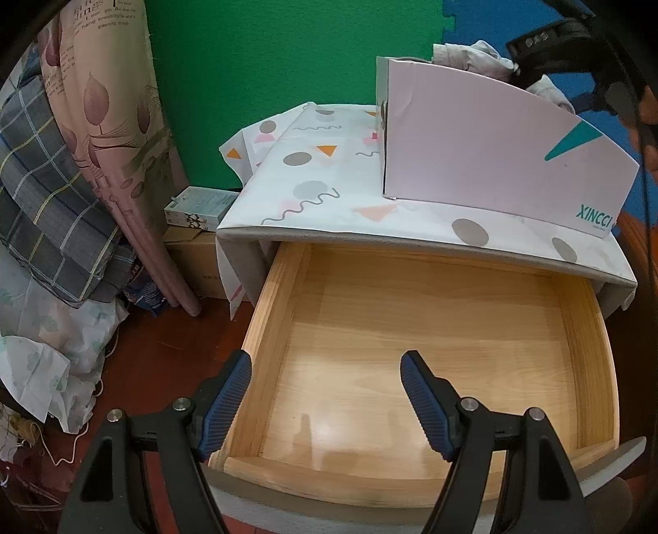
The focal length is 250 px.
The range from the camera to point x=347, y=175 is 221 millimetres.
The camera sees the small white carton located at x=198, y=208 at a depth of 546 millimetres.
The pink box located at x=485, y=140 appears at a camera distance of 133 millimetres.
From where the picture was taken, the brown cardboard box located at x=193, y=263 is about 574 millimetres away.
In the depth comparison of point x=237, y=330 and point x=369, y=85, the closer one is point x=369, y=85.
The camera sees point x=512, y=148 at a depth of 129 millimetres.
Checking point x=477, y=251 against point x=279, y=377, the one with less depth is point x=477, y=251.
